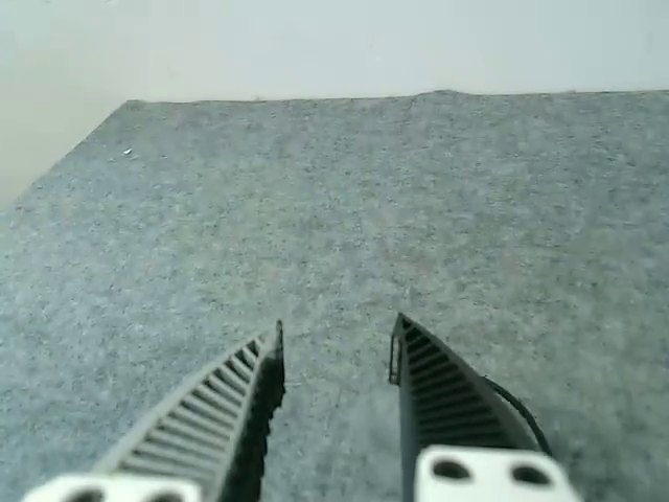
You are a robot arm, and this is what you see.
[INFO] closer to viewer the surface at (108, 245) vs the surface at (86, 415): the surface at (86, 415)
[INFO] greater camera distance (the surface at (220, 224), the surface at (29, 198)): the surface at (29, 198)
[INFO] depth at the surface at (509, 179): 338 mm
